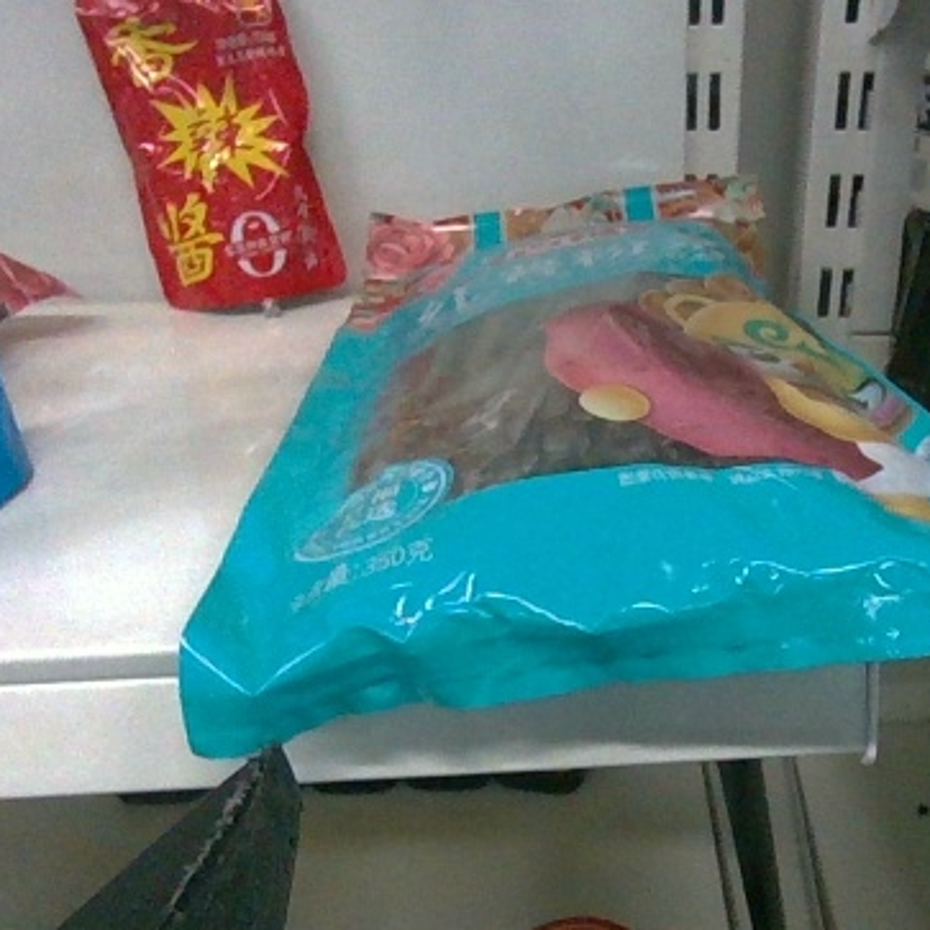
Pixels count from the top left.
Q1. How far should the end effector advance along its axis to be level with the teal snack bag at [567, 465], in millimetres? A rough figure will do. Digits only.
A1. 160

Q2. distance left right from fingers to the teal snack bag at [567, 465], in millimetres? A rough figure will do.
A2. 21 to the left

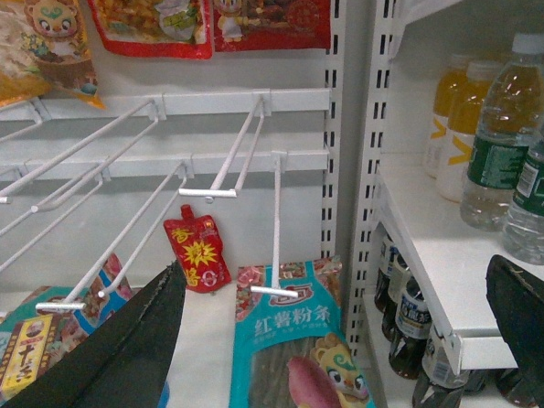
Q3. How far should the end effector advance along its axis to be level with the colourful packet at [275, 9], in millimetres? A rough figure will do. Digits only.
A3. 420

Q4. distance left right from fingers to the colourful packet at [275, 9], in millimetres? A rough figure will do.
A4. 36 to the left

